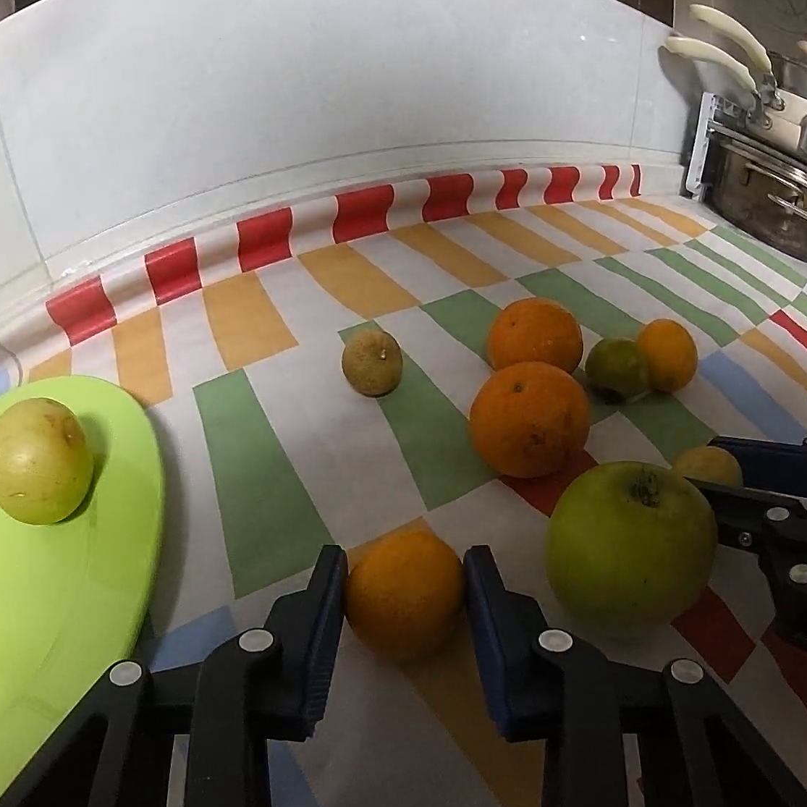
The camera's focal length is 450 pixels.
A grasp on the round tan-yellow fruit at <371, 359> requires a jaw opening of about 2.4 cm.
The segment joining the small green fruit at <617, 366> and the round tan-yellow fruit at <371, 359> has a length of 10.3 cm.
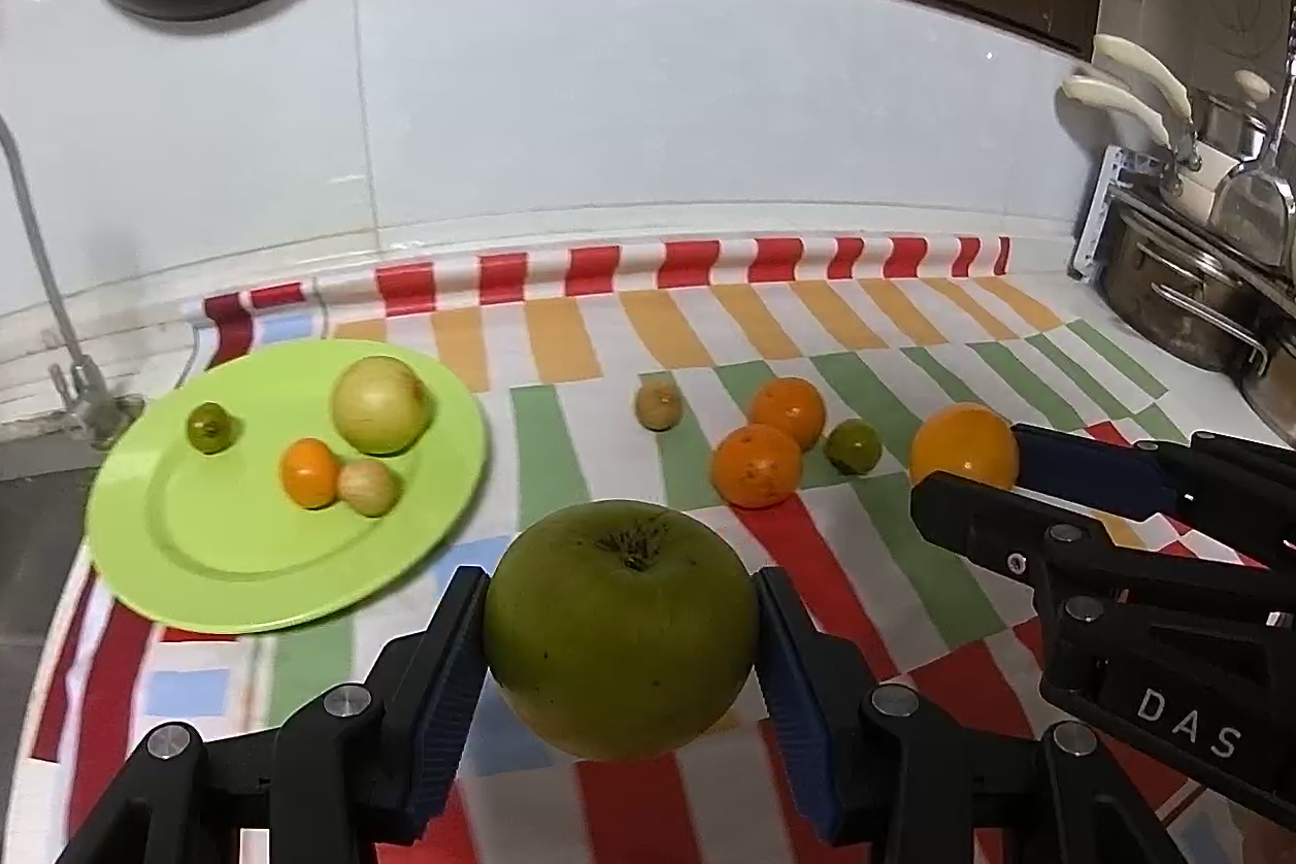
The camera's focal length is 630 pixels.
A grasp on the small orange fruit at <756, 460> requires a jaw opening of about 4.2 cm.
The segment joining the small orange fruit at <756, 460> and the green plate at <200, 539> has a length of 26.6 cm.
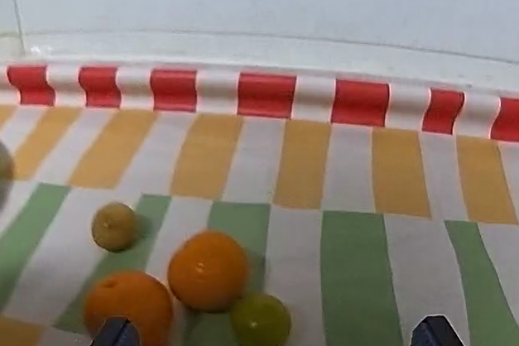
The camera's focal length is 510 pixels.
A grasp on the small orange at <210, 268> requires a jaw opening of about 3.7 cm.
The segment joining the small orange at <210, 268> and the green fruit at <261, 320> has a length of 3.5 cm.
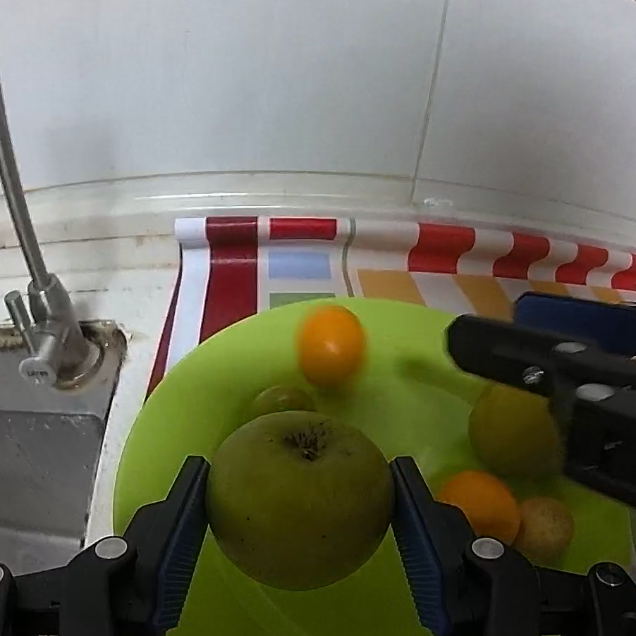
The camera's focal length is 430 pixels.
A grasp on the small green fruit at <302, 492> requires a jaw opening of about 4.5 cm.
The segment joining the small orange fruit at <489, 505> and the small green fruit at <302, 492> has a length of 8.5 cm.
